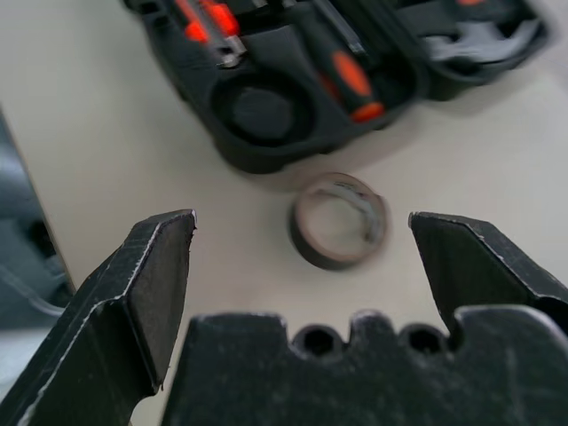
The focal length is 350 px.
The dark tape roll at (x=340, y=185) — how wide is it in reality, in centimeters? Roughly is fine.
It measures about 5 cm.

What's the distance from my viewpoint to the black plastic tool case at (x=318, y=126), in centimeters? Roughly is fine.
Estimated at 19 cm.

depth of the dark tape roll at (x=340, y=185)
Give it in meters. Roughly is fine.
0.20 m, roughly.

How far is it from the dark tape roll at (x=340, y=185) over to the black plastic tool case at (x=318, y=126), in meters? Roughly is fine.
That's roughly 0.04 m.

